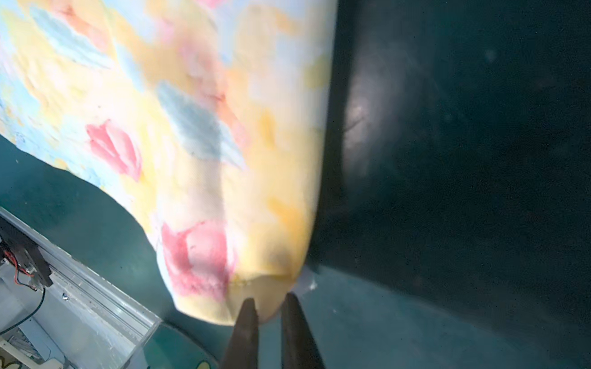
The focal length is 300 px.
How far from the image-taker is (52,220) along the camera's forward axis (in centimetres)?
23.5

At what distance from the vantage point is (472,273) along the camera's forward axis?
84 mm

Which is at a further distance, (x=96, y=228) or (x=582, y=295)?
(x=96, y=228)

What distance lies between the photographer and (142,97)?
0.266ft

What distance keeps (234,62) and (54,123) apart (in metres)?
0.114

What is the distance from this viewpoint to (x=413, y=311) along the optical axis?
10.1 centimetres

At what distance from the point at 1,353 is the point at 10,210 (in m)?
0.574

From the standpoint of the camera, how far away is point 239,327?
3.23 inches

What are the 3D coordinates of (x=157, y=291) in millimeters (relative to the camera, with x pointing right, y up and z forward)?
(-92, -65, 201)

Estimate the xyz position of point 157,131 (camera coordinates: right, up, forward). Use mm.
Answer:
(-42, 15, 87)

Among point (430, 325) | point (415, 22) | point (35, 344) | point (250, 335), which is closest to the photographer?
point (415, 22)

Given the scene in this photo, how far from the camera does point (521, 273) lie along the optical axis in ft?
0.257

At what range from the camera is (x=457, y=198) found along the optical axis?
0.074 metres

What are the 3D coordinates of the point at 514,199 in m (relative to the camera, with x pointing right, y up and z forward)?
(0.045, -0.002, 0.069)

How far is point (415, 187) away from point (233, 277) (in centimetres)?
6.1

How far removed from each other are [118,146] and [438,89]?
10.7 cm

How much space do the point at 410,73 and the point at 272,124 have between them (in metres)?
0.031

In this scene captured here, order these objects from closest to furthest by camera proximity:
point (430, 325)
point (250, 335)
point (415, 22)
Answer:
point (415, 22) < point (250, 335) < point (430, 325)

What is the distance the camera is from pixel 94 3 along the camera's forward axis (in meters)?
0.071

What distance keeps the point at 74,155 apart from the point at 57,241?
177mm

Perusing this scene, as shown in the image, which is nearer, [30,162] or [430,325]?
[430,325]

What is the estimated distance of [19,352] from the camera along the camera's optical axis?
2.114 feet

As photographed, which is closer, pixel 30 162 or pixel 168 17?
pixel 168 17
